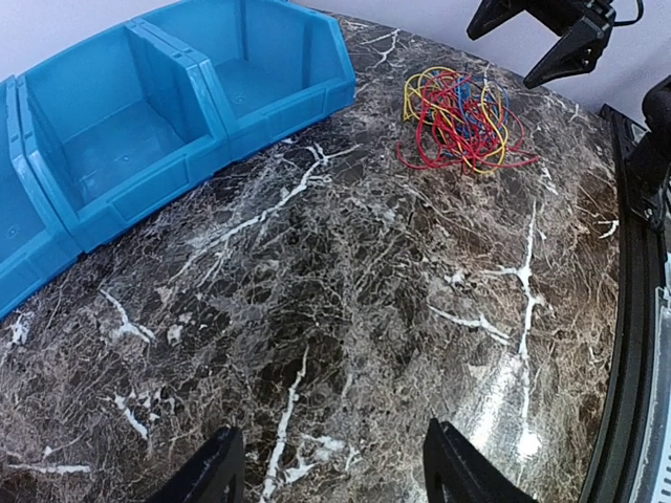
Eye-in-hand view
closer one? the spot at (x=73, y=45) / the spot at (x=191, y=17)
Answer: That would be the spot at (x=73, y=45).
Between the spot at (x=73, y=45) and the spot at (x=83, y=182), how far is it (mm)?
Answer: About 169 mm, straight-line.
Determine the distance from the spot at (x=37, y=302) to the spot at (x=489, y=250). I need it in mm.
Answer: roughly 407 mm
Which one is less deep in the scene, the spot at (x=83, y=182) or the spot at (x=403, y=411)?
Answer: The spot at (x=403, y=411) is nearer.
